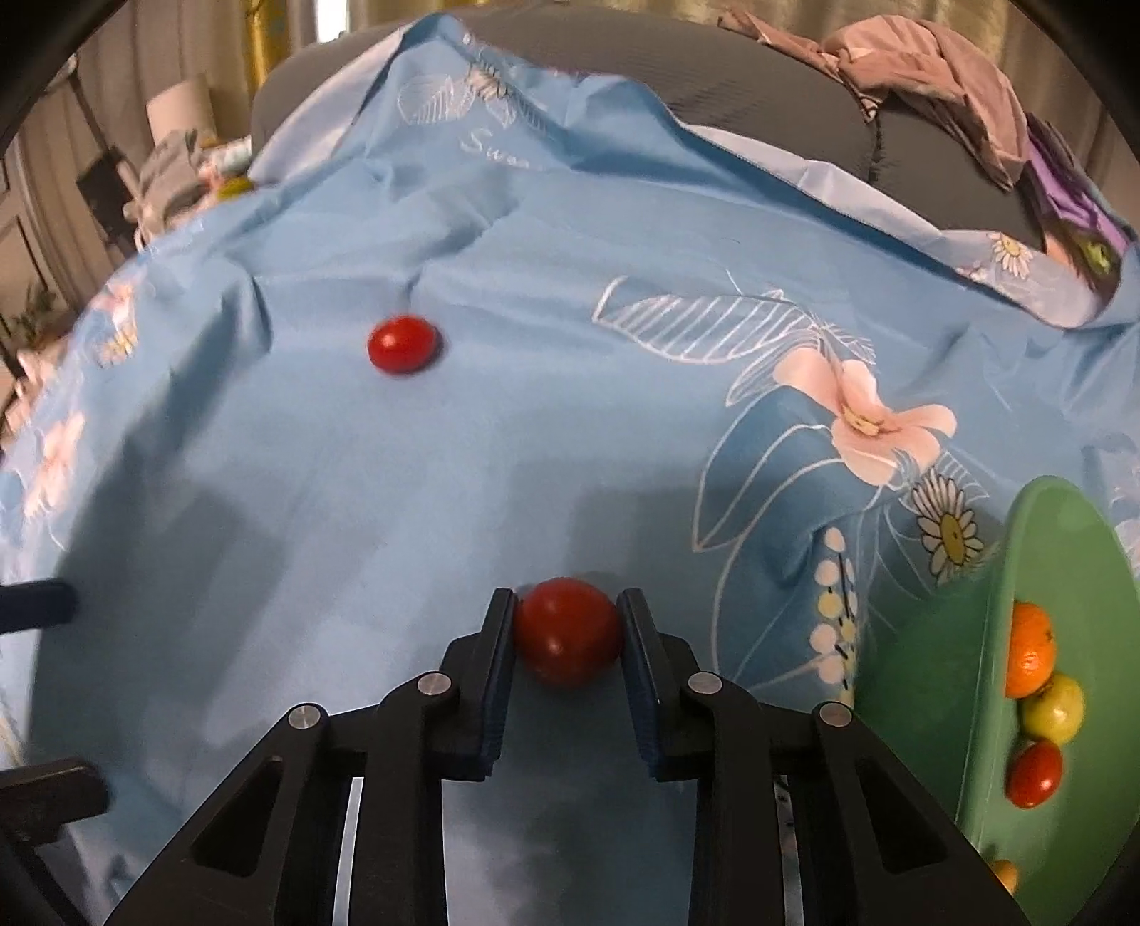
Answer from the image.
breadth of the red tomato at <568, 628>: 2.6 cm
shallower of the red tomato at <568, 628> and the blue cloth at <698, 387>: the red tomato
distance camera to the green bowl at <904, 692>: 7.7 cm
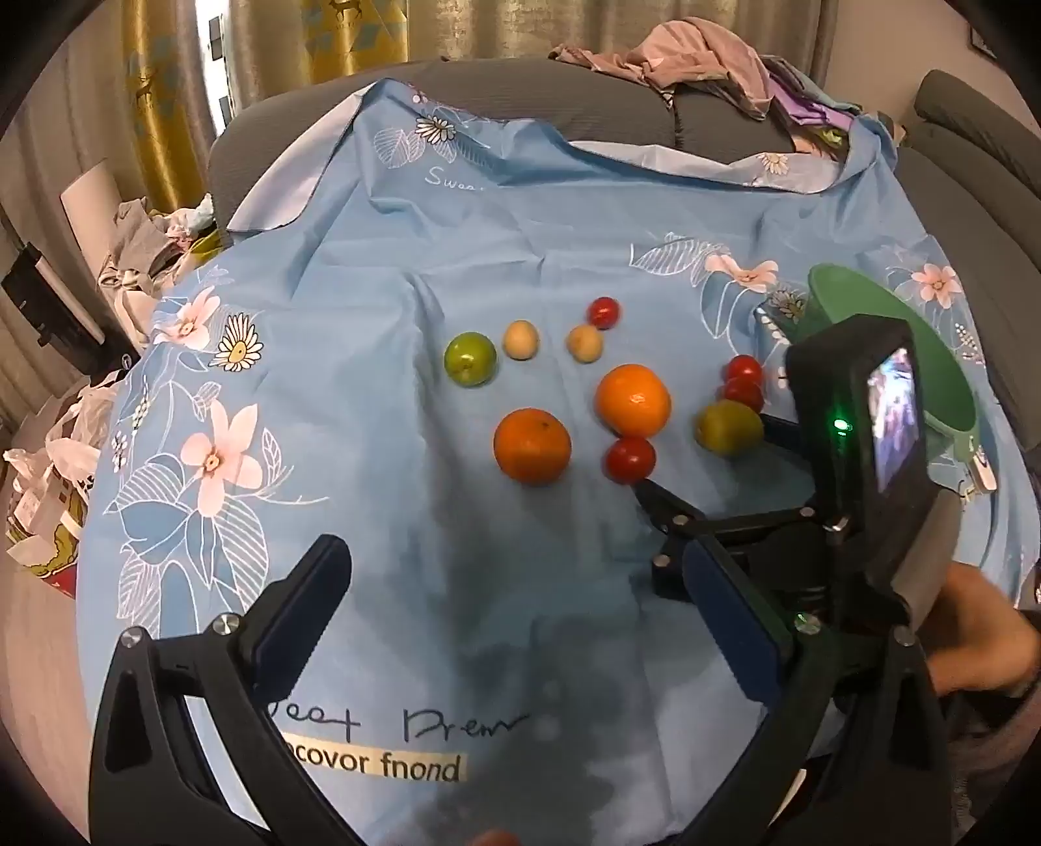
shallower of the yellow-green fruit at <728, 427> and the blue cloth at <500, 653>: the blue cloth
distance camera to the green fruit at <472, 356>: 24.5 cm
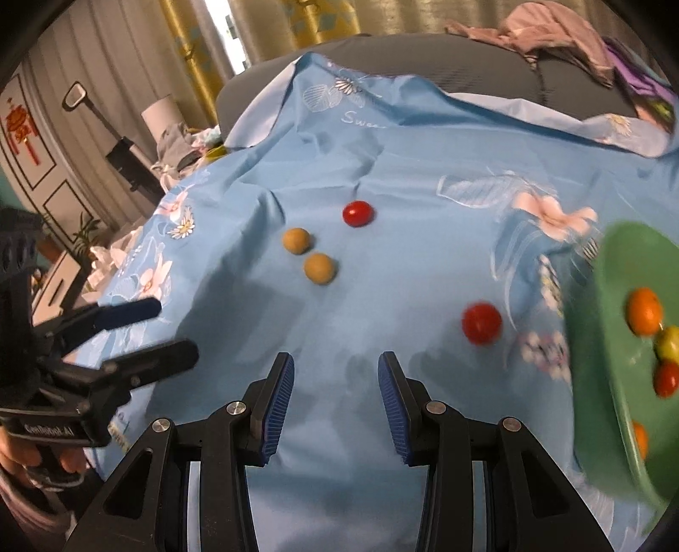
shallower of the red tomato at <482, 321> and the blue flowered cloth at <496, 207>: the red tomato
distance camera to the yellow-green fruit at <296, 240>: 24.3 cm
